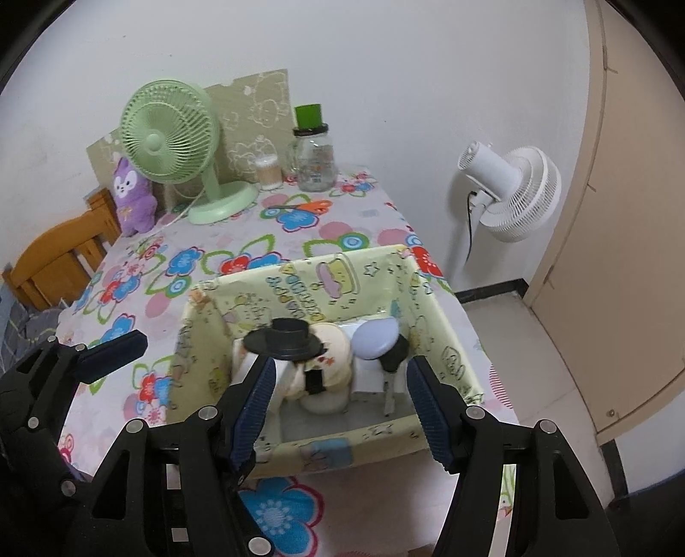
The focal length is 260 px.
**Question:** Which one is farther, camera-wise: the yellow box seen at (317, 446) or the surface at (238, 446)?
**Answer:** yellow box seen at (317, 446)

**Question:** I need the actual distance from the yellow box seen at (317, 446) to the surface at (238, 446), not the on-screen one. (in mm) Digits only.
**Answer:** 65

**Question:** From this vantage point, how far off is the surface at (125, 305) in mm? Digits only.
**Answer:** 342

